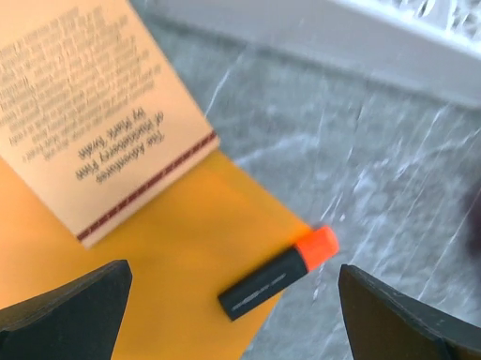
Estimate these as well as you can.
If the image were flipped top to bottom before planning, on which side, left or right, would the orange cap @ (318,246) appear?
Right.
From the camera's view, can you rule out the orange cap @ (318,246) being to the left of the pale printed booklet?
Yes.
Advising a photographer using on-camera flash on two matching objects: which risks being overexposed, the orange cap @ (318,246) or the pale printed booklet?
The pale printed booklet.
